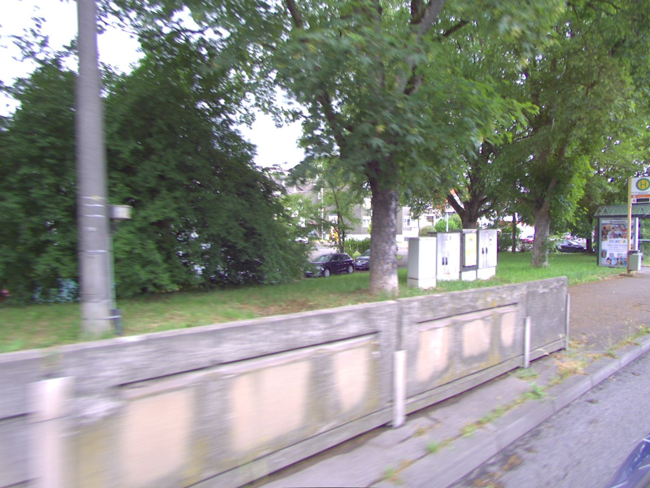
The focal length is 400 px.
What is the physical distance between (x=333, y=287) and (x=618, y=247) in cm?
1476

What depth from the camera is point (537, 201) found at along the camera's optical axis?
14.8 meters

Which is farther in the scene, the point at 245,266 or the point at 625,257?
the point at 625,257

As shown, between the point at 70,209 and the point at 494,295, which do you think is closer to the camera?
the point at 70,209

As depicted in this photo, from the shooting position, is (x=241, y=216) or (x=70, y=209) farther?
(x=241, y=216)

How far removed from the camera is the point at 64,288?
961cm

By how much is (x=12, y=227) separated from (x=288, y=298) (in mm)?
4706

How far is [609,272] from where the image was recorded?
46.5 feet

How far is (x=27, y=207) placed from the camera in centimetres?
708

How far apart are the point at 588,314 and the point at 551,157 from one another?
8.44 m

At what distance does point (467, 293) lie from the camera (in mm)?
8303

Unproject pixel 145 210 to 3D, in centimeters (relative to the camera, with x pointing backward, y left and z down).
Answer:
(-842, 371, -67)

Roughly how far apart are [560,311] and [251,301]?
5687 mm

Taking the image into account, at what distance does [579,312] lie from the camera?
7.24 metres

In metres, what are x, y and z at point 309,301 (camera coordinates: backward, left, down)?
(-7.23, 0.27, 0.99)

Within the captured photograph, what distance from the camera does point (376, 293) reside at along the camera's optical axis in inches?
291

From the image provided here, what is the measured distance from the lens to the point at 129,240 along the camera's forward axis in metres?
6.69

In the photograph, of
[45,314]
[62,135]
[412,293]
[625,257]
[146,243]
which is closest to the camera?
[45,314]

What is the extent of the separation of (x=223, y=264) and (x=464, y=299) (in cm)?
585

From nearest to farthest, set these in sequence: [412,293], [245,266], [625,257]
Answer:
[412,293]
[245,266]
[625,257]

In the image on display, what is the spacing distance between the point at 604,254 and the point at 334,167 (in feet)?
53.8

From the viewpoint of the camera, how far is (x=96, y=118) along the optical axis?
4.51m

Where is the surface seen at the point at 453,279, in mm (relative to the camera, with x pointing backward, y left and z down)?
(-10325, -3321, 893)
